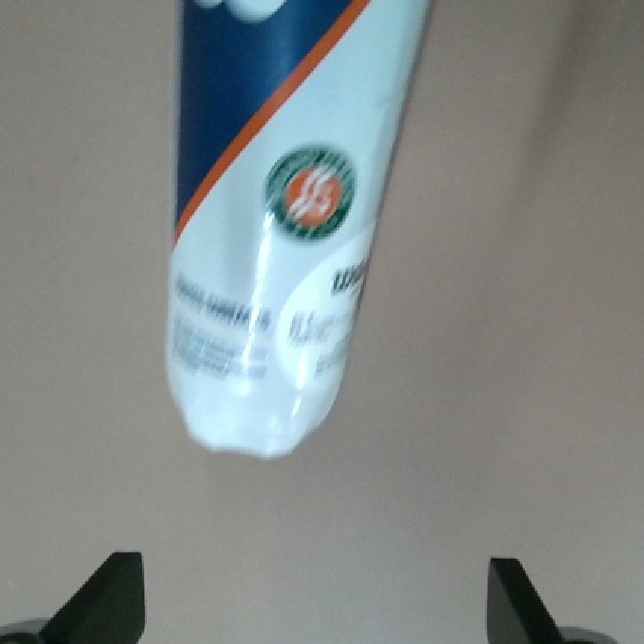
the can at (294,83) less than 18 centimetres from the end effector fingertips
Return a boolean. True
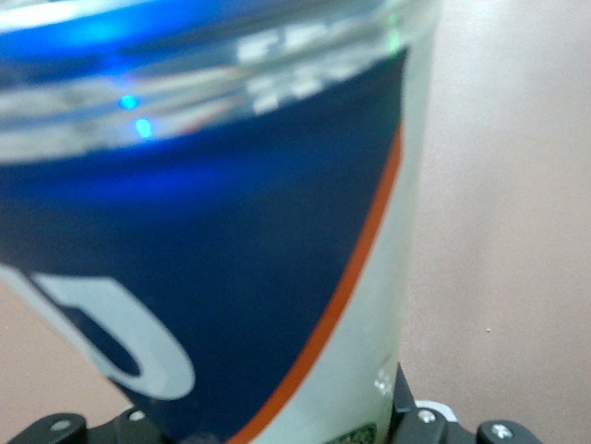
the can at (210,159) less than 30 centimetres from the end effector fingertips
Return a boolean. True
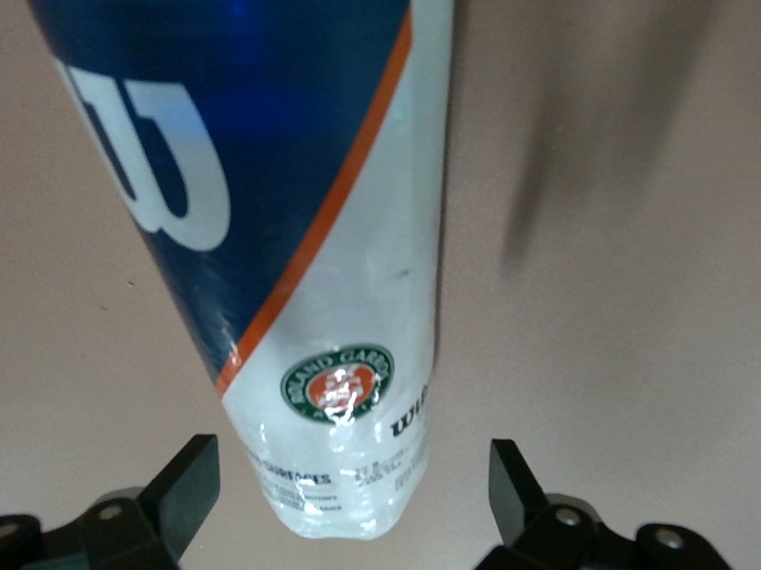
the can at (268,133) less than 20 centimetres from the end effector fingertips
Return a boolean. True
